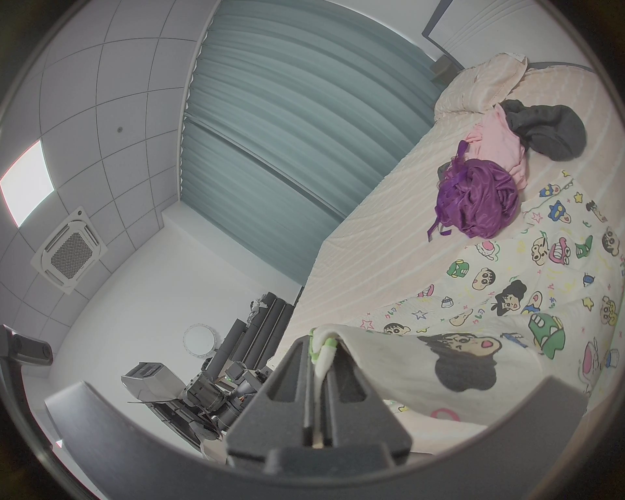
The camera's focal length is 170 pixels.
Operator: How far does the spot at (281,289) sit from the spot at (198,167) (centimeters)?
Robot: 232.6cm.
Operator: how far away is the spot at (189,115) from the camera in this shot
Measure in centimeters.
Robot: 151.4cm.
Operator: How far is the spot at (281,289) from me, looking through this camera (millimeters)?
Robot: 2777mm.
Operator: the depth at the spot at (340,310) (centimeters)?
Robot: 66.5cm.
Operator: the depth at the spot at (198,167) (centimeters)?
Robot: 204.0cm.
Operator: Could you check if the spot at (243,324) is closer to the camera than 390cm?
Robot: Yep.
